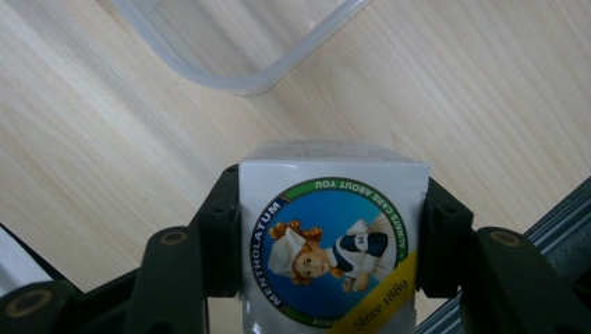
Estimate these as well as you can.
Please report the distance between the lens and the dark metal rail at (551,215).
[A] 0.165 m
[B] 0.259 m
[B]
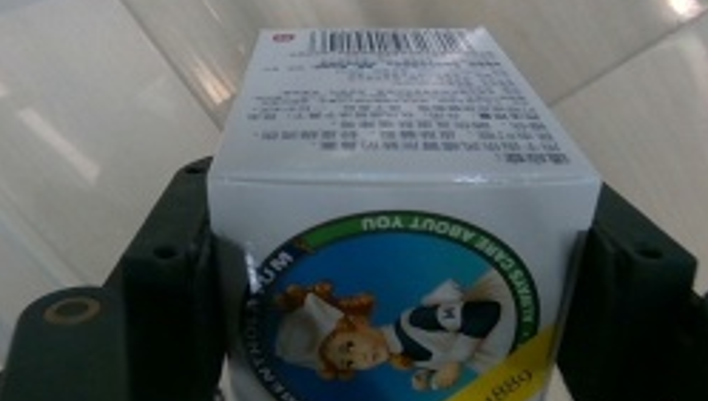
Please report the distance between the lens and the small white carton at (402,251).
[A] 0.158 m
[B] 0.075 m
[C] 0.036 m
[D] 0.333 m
[B]
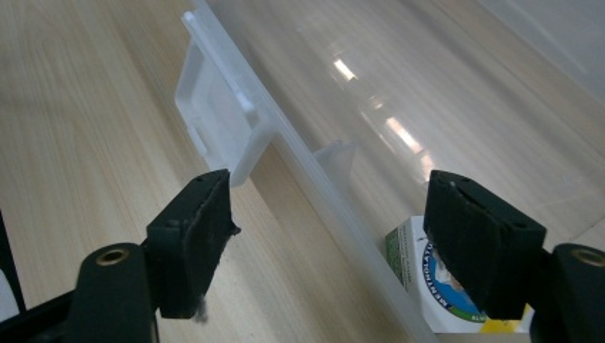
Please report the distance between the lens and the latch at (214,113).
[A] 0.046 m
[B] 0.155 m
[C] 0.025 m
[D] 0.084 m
[B]
